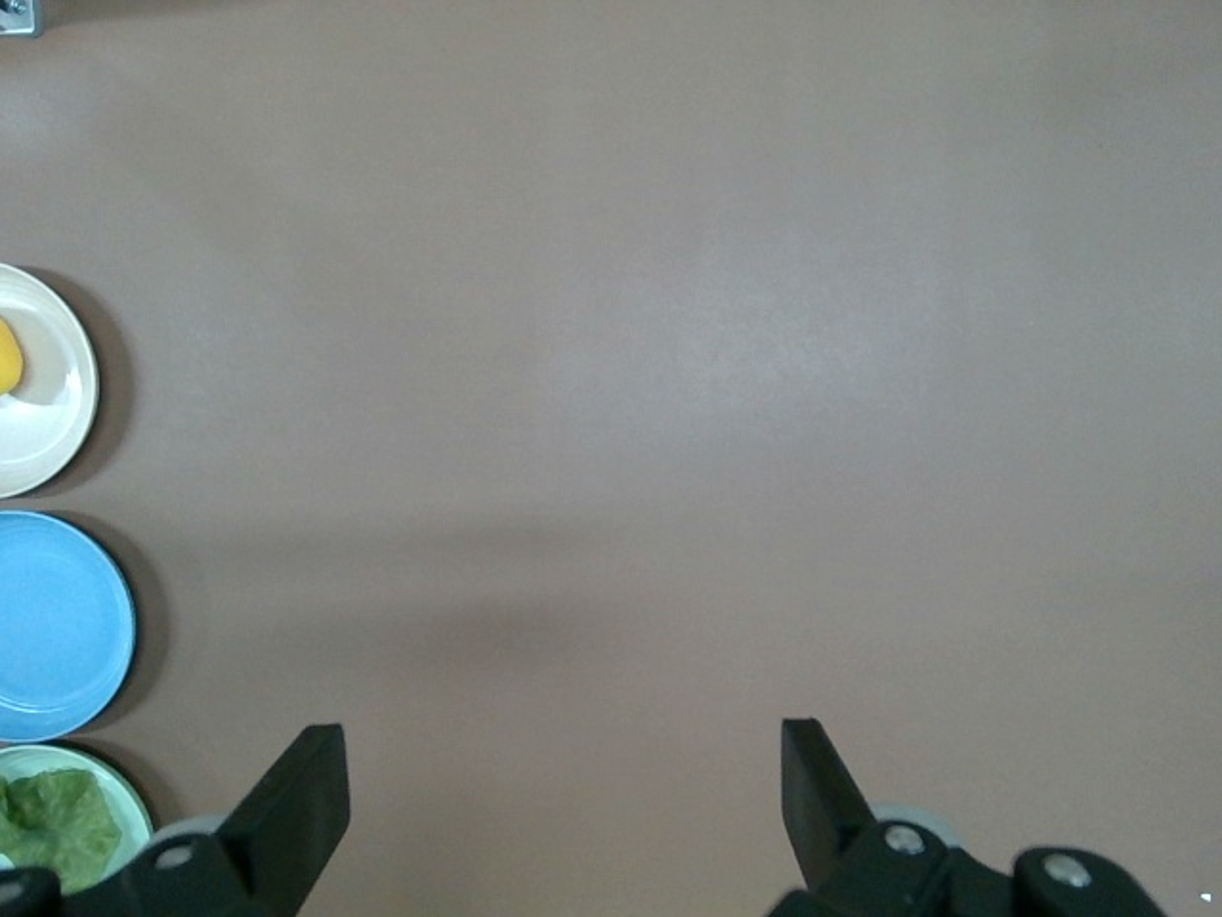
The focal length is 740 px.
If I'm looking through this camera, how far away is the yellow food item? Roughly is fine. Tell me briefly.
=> About 605 mm.
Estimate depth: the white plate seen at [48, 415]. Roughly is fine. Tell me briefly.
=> Close to 622 mm.
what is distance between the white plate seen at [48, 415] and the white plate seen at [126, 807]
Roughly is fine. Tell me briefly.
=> My estimate is 341 mm.
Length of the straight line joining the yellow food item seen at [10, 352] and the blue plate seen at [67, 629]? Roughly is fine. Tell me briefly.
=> Estimated: 238 mm.
